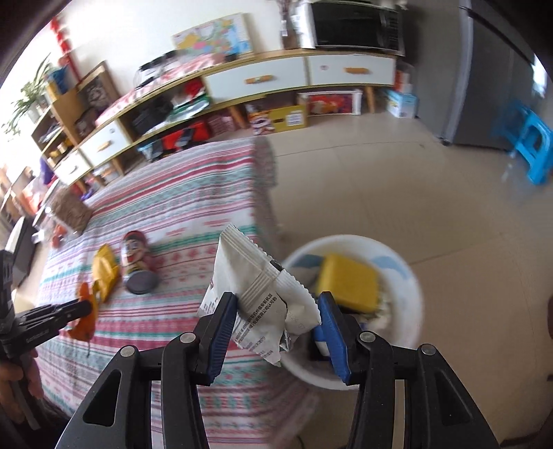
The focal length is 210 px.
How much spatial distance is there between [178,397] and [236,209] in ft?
0.944

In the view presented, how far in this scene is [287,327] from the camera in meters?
0.117

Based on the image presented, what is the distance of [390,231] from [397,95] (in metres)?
0.909

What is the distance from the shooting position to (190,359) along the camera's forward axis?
65mm

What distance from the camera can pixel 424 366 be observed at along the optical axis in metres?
0.053

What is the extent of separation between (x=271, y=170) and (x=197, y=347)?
531 mm

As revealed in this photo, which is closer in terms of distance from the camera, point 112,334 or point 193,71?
point 112,334

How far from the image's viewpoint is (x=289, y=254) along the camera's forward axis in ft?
2.040

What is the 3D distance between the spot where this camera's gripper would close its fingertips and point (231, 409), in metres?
0.155

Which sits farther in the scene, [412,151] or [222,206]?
[412,151]

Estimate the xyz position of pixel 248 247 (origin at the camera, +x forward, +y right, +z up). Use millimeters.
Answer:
(119, -17, -2)

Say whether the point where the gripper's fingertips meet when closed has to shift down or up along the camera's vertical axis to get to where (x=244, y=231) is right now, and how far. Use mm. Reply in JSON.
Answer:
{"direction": "up", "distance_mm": 53}

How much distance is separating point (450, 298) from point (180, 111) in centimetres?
133.7

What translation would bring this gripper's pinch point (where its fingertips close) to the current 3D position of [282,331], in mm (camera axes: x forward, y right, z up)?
(-13, 2, -15)

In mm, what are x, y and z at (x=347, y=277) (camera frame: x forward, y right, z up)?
(261, 89, -44)

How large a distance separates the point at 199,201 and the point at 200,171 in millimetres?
85

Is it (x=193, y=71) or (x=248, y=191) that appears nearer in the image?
(x=248, y=191)

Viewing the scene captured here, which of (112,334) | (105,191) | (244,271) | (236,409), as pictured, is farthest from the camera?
(105,191)

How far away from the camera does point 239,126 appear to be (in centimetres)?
103.5

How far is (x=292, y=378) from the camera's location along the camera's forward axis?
0.924 ft

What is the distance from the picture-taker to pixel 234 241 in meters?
0.119

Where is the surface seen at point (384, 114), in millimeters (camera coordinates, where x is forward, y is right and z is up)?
(979, 634, 763)

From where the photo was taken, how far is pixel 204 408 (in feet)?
0.558

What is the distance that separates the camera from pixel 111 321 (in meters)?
0.241

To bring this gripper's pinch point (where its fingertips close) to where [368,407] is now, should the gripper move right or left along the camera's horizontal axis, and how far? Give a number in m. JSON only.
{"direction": "right", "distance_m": 0.024}

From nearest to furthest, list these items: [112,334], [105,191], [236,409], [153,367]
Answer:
1. [153,367]
2. [236,409]
3. [112,334]
4. [105,191]

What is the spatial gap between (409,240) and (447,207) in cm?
25.8
